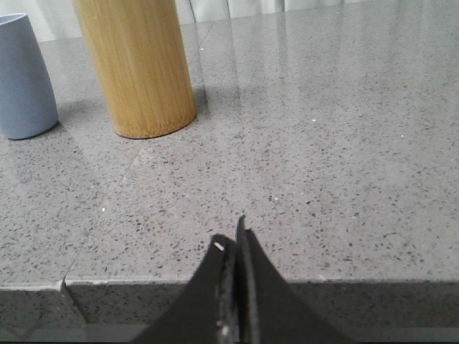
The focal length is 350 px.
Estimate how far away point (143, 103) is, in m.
0.300
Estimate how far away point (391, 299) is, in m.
0.169
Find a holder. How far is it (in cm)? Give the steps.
Location: (137, 64)
Edge pixels: (96, 72), (185, 54)
Size in pixels = √((185 - 96)² + (72 - 54)²) = 91 px
Actual size ≈ 7.7 cm
Distance = focal length · actual size / size in pixels = 350 · 7.7 / 91 = 29.6 cm
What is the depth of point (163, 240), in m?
0.206
